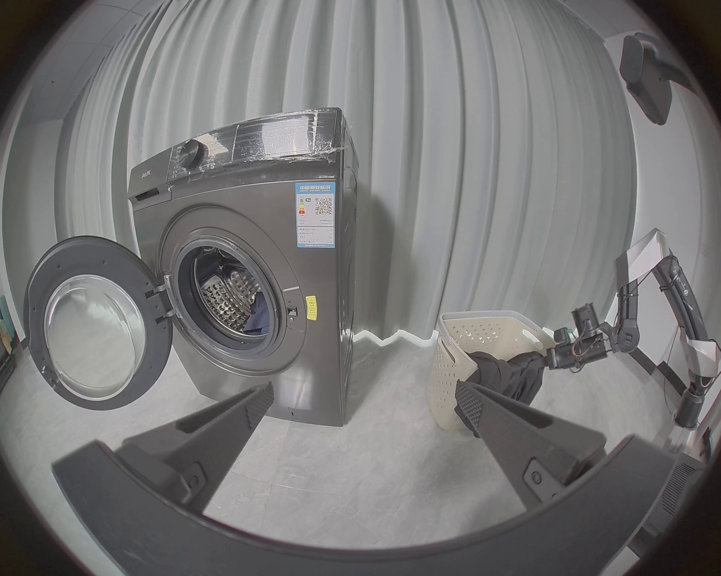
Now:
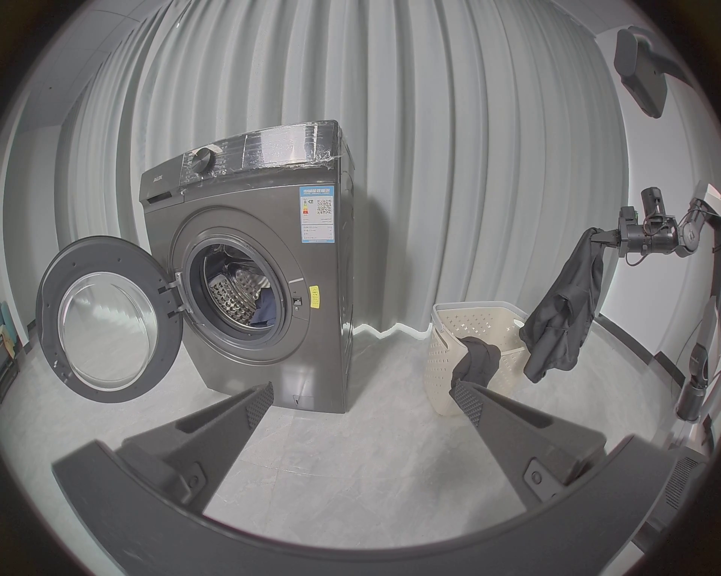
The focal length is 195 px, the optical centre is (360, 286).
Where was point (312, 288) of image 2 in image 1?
[309, 298]
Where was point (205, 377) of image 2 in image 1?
[197, 383]
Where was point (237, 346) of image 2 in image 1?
[229, 355]
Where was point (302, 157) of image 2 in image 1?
[299, 149]
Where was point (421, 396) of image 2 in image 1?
[423, 408]
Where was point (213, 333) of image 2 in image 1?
[204, 340]
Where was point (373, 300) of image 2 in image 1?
[375, 306]
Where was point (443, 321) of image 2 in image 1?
[450, 331]
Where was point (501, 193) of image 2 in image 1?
[511, 196]
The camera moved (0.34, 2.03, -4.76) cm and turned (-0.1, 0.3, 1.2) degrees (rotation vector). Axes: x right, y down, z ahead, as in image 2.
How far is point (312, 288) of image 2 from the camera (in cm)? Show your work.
Same point in image 1: (309, 298)
Lens distortion: small
Without the rotation = (309, 298) rotated by (0.1, -0.3, -1.2) degrees = (308, 299)
Parallax in y = 299 - 288 = 11 px
Pixels from centre = 299 - 286 = 13 px
Depth = (focal length * move down - pixels from centre * move ahead) / parallax = (195 * 2.03 - 13 * (-4.76)) / 11 = (395.85 - (-61.88)) / 11 = 457.73 / 11 = 41.6 cm
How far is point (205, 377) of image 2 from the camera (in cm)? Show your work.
Same point in image 1: (197, 383)
Lens distortion: too large to triangulate
Depth by eye ~ 60.6 cm
